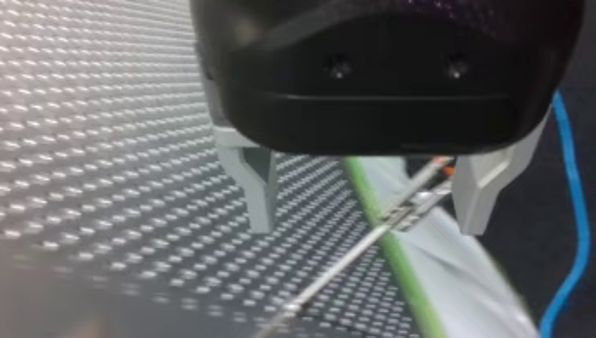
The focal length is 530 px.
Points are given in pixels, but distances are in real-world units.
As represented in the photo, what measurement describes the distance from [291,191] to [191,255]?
0.203 m

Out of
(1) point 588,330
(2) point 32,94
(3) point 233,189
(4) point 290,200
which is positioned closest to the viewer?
(2) point 32,94

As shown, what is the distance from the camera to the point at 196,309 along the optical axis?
334 mm

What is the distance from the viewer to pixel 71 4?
0.518 m

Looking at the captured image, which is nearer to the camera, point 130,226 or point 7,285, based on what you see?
point 7,285

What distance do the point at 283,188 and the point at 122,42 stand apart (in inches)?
8.37

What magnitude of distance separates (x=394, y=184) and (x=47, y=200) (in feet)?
2.144

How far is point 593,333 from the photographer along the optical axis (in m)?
0.748

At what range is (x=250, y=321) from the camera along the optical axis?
1.183 feet

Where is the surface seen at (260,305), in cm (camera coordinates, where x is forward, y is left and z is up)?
(38.1, 2.7, -10.0)

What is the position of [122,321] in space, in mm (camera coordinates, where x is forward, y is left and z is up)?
(289, 95, -83)

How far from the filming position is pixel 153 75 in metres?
0.529

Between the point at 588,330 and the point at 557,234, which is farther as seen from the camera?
the point at 557,234

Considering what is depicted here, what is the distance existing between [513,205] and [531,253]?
9.7cm

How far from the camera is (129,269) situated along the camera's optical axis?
0.320 meters

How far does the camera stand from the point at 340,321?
1.445 ft

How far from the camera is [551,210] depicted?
3.110ft
